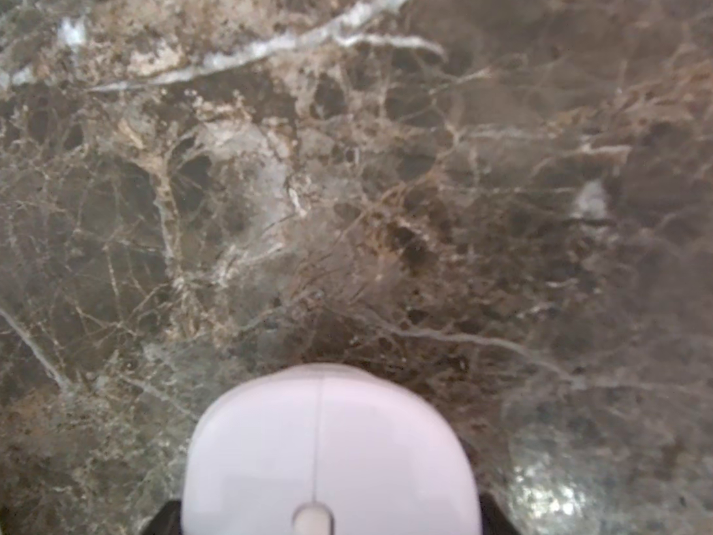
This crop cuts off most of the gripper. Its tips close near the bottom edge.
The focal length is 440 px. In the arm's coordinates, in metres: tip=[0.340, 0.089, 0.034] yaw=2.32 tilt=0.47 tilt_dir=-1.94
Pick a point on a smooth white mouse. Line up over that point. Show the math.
Smooth white mouse: pixel (365, 505)
Going straight down, the gripper lands at: (322, 527)
Gap right in the picture ≈ 0.011 m
Gap up in the picture ≈ 0.015 m
Picture right, in the arm's axes = (cos(yaw), sin(yaw)) = (cos(2.32), sin(2.32)) = (-0.681, 0.732)
Picture up, in the arm's axes = (-sin(yaw), cos(yaw)) = (-0.732, -0.681)
Move = gap right * picture right + gap up * picture up = 0.011 * (-0.681, 0.732) + 0.015 * (-0.732, -0.681) = (-0.018, -0.002) m
Target = tip + move = (0.340, 0.089) + (-0.018, -0.002) = (0.322, 0.087) m
Length of the move = sqrt((-0.018)^2 + (-0.002)^2) = 0.018 m
Lined up already (within 0.02 m)? 0.018 < 0.02, so yes
